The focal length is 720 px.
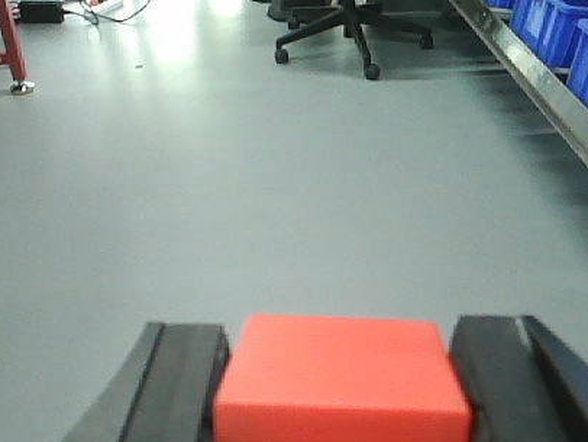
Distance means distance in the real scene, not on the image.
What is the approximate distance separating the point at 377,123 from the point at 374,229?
22.48 inches

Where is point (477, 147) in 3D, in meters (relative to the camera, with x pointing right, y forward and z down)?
(0.555, 2.134, -0.224)

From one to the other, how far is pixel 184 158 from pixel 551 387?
2.076 metres

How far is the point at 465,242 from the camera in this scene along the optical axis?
5.763 feet

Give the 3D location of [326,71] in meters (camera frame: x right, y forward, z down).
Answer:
(0.120, 2.615, -0.554)

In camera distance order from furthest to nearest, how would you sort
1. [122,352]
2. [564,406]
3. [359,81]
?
[359,81] → [122,352] → [564,406]

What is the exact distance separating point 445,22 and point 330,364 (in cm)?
309.0

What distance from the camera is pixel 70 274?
1715mm

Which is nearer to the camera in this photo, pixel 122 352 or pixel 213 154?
pixel 122 352

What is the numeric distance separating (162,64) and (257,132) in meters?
0.687

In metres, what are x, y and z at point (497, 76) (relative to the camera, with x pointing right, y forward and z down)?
(0.742, 2.554, -0.529)

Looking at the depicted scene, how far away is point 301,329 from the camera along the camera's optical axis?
109 mm

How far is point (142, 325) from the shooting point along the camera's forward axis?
5.131ft

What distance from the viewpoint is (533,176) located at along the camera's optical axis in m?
1.998

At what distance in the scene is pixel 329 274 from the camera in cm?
167.3

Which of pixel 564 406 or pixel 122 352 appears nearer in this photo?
pixel 564 406

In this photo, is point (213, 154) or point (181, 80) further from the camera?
point (181, 80)

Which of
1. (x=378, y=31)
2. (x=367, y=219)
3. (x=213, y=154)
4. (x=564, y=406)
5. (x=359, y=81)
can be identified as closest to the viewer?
(x=564, y=406)

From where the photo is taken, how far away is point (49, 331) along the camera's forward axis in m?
1.561

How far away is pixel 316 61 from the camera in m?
2.704

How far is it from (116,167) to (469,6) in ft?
4.005

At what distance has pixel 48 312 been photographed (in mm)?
1611

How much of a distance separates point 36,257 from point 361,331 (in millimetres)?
1776
